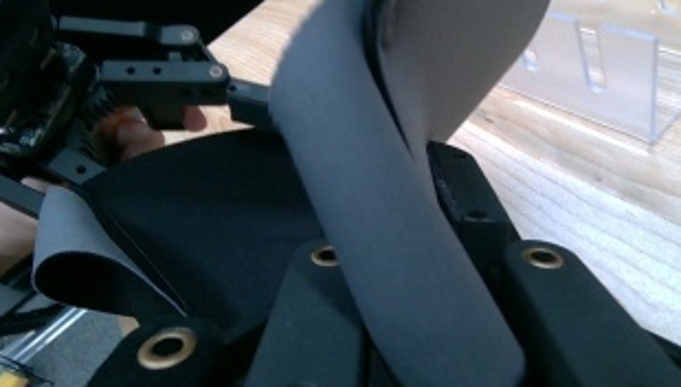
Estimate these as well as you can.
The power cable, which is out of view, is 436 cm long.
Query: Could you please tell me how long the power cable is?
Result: The power cable is 436 cm long.
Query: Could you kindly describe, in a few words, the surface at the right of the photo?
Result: A light wood-grain surface
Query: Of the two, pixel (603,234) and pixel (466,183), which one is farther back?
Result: Pixel (603,234)
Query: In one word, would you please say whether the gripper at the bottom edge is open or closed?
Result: Open
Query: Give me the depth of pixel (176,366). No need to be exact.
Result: 61 mm
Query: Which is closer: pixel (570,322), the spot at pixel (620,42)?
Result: Pixel (570,322)
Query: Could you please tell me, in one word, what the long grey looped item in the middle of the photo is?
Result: Strap
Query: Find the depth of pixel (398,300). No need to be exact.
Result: 61 mm
